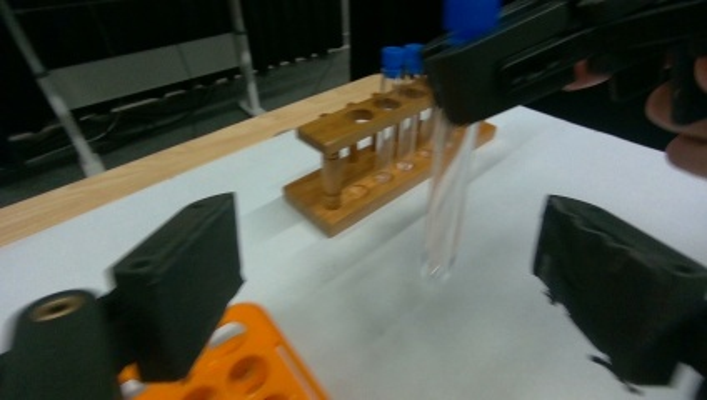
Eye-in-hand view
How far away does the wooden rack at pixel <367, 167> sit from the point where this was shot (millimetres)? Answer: 342
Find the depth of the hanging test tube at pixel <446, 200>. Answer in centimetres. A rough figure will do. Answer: 14
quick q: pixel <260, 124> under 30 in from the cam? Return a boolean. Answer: true
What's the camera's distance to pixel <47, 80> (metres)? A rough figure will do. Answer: 1.26
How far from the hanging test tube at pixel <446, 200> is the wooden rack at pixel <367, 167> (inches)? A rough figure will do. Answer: 8
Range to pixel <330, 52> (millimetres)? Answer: 2622
